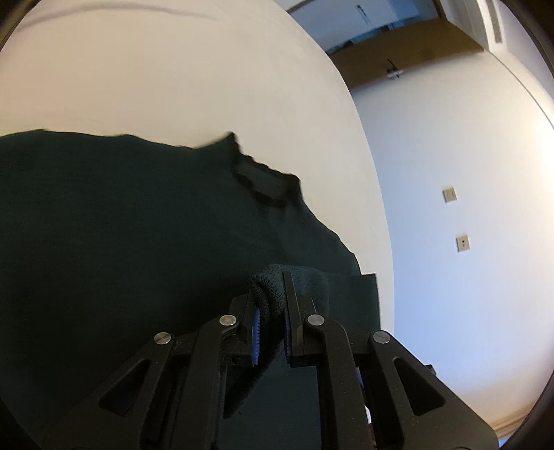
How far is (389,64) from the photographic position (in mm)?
1583

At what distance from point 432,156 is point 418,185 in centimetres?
31.7

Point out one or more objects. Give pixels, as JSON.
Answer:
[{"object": "white bed sheet", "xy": [215, 69]}, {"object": "dark green knit sweater", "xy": [121, 215]}]

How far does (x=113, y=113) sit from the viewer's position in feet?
0.565

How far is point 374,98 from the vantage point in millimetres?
1810

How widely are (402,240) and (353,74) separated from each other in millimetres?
1932

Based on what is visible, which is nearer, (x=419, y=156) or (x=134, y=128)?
(x=134, y=128)

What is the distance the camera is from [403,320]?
53.74 inches

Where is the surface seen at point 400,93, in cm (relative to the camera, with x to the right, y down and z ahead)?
(133.5, -136.1, 160.7)

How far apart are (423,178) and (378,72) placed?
51.42 inches

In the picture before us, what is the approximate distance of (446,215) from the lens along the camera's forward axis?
4.119 ft

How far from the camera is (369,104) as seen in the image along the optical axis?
72.80 inches

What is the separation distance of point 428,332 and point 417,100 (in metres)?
2.140

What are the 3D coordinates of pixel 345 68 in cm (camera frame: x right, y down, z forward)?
(90.8, -193.9, 199.5)

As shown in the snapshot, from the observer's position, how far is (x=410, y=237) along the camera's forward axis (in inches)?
57.01

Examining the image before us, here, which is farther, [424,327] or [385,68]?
[385,68]

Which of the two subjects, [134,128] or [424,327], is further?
[424,327]

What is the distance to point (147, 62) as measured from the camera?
207mm
